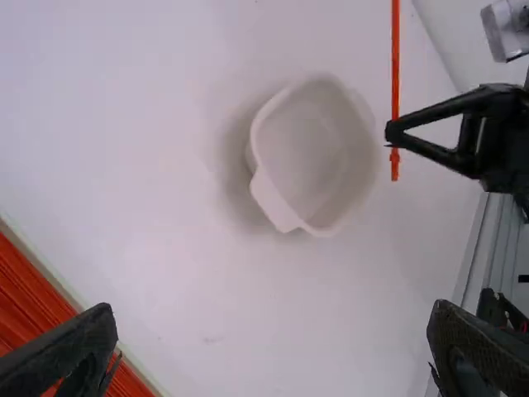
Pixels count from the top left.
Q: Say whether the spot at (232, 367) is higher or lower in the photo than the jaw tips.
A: lower
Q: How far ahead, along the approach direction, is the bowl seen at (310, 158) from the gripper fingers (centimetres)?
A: around 29.6 cm
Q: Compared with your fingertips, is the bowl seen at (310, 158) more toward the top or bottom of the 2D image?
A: top
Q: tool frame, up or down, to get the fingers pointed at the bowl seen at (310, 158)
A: down
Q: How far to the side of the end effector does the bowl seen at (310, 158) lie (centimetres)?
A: 4.5 cm to the right
